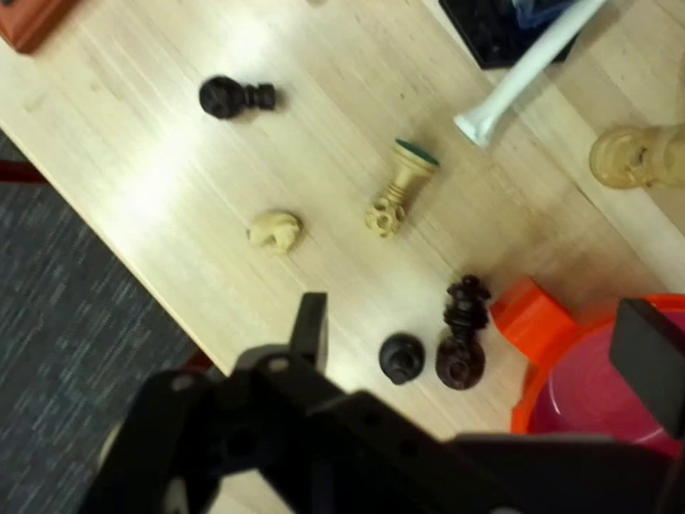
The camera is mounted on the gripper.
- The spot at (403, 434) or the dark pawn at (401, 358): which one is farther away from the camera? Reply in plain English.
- Probably the dark pawn at (401, 358).
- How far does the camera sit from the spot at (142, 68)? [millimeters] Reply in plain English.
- 348 mm.
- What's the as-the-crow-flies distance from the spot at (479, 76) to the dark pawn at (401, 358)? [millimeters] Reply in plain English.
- ~181 mm
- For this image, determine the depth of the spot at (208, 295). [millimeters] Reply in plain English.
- The spot at (208, 295) sits about 370 mm away.
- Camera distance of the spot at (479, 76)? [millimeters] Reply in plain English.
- Looks like 310 mm.
